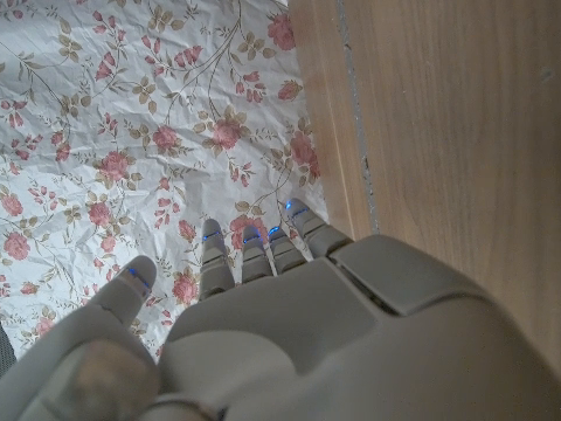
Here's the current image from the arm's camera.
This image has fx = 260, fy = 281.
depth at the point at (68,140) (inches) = 19.2
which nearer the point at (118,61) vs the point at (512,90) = point at (512,90)
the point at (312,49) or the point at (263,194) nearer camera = point at (312,49)
